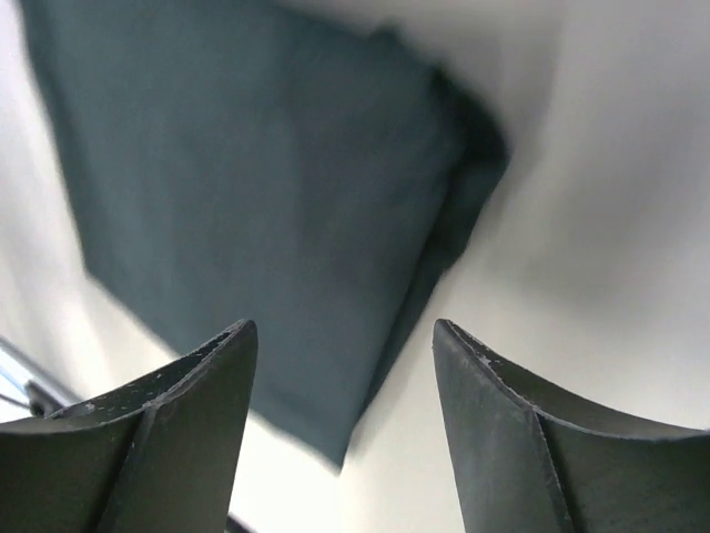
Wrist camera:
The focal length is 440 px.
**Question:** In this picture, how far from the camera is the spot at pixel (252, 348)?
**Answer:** 0.141 m

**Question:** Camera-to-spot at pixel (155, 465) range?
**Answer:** 0.073 m

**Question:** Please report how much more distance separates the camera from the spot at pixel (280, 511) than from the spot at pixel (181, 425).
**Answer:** 0.253 m

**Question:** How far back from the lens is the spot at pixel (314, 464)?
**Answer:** 0.283 m

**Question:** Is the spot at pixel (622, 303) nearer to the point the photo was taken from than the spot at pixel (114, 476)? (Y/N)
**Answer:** N

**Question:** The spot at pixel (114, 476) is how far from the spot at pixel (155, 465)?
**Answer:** 0.013 m

